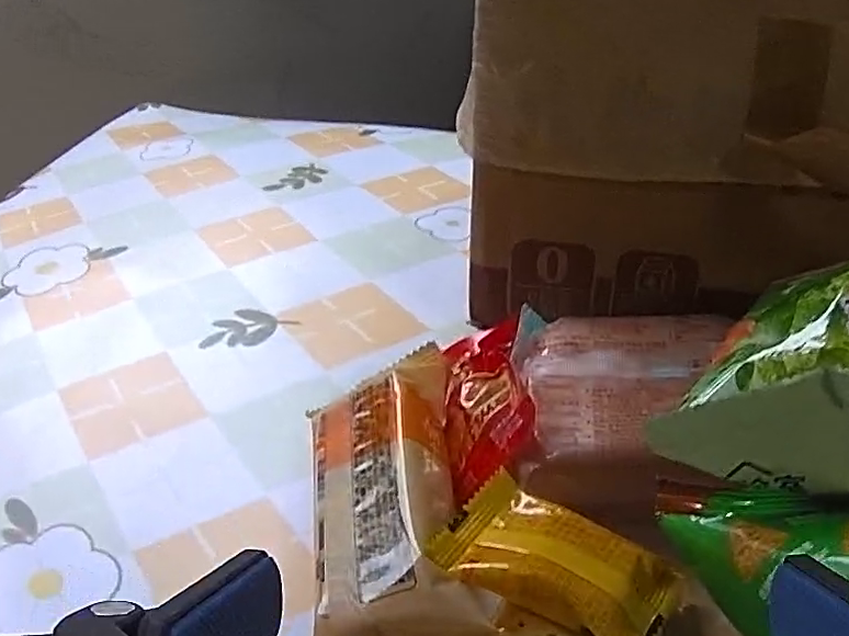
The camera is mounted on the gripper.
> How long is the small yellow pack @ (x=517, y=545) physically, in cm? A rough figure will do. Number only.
7
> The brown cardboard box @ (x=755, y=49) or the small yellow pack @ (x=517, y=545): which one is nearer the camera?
small yellow pack
